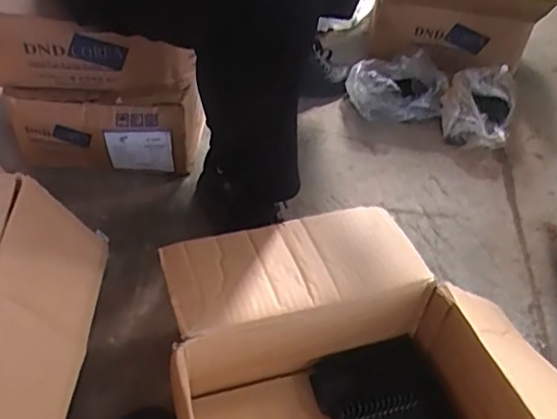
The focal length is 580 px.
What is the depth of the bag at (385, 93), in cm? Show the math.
Endpoints: (344, 84), (448, 84)
Real size ≈ 20.1 cm
Size in pixels = 448 − 344 = 104 px
Distance from the camera = focal length × real size ÷ size in pixels = 580 × 20.1 ÷ 104 = 112.1 cm
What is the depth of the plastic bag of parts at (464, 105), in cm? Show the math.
Endpoints: (478, 68), (478, 146)
Real size ≈ 14.9 cm
Size in pixels = 146 − 68 = 78 px
Distance from the camera = focal length × real size ÷ size in pixels = 580 × 14.9 ÷ 78 = 110.8 cm
